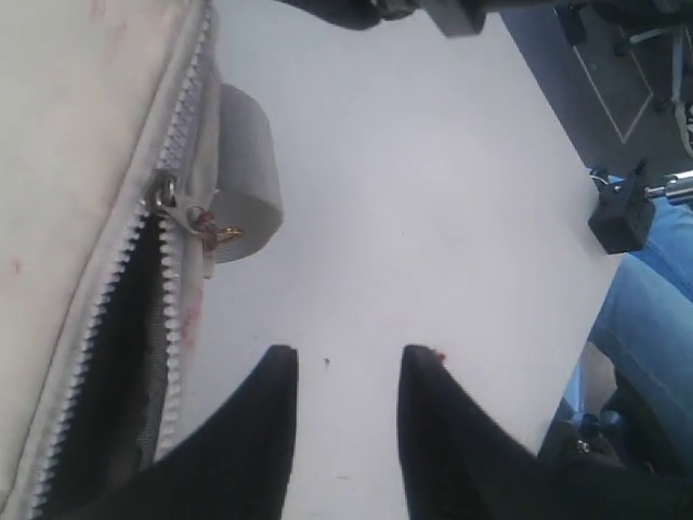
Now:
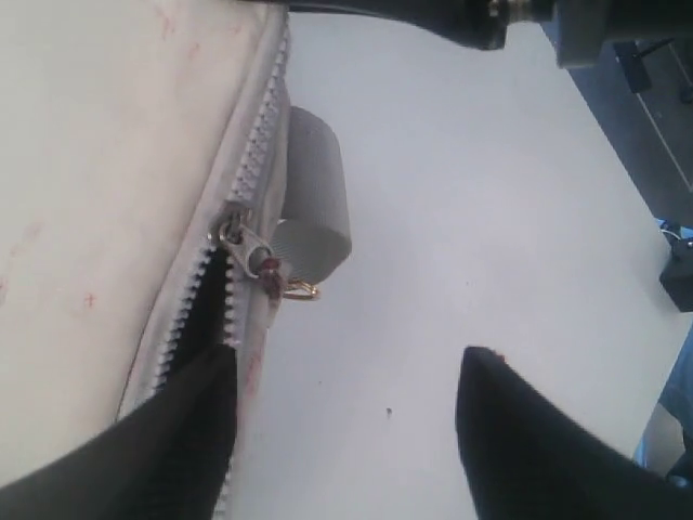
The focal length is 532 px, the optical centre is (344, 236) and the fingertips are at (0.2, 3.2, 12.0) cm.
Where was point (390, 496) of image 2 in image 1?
[329, 444]
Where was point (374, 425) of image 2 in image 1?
[312, 375]
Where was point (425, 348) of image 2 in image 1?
[361, 298]
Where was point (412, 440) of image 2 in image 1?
[350, 388]
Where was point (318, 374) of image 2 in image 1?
[254, 327]
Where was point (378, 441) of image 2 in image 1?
[316, 391]
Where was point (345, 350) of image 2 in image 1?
[281, 303]
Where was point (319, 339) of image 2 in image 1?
[254, 293]
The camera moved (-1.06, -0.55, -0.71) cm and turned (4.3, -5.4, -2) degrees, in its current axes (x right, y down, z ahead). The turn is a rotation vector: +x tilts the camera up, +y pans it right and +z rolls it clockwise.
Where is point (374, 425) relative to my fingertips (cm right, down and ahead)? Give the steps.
Same point in image 1: (312, 375)
Lens distortion: small
With the camera's turn undone = (312, 375) rotated by (-4.3, 5.4, 2) degrees = (356, 418)
Disparity in x = 356 - 374 = -18 px
Pixels from centre = 356 - 344 = 12 px
Depth = (focal length * move right - pixels from centre * move ahead) / disparity = (532 * (-1.06) - 12 * (-0.71)) / (-18) = (-563.92 - (-8.52)) / (-18) = -555.4 / (-18) = 30.9 cm
Right of the camera = (x - centre x) * depth / focal length = (374 - 344) * 30.9 / 532 = 1.7 cm
Down from the camera = (y - centre y) * depth / focal length = (425 - 236) * 30.9 / 532 = 11.0 cm
Offset = (right, down, depth) - fingertips = (1.7, 11.0, 30.9) - (0.2, 3.2, 12.0) = (1.5, 7.8, 18.9) cm
Would the fingertips close on that exact spot? no
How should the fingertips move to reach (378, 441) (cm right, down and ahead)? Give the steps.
Same point in image 1: (316, 391)
Lens distortion: small
With the camera's turn undone = (316, 391) rotated by (-4.3, 5.4, 2) degrees = (360, 435)
Disparity in x = 360 - 378 = -18 px
Pixels from centre = 360 - 344 = 16 px
Depth = (focal length * move right - pixels from centre * move ahead) / disparity = (532 * (-1.06) - 16 * (-0.71)) / (-18) = (-563.92 - (-11.36)) / (-18) = -552.56 / (-18) = 30.7 cm
Right of the camera = (x - centre x) * depth / focal length = (378 - 344) * 30.7 / 532 = 2.0 cm
Down from the camera = (y - centre y) * depth / focal length = (441 - 236) * 30.7 / 532 = 11.8 cm
Offset = (right, down, depth) - fingertips = (2.0, 11.8, 30.7) - (0.2, 3.2, 12.0) = (1.8, 8.6, 18.7) cm
Would the fingertips close on that exact spot? no
